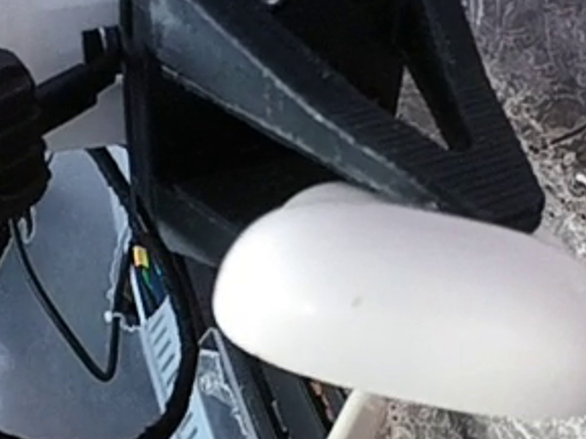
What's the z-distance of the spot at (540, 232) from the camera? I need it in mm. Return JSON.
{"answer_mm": 242}

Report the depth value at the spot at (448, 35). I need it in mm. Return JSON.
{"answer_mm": 130}

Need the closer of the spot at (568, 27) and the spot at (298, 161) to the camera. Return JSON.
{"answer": "spot at (298, 161)"}

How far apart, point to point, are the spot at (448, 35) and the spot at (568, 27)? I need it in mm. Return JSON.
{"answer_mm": 154}

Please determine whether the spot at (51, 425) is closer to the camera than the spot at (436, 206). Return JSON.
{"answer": false}

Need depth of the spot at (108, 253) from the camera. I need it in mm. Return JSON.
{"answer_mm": 530}

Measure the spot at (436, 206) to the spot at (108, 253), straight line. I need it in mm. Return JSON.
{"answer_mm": 461}

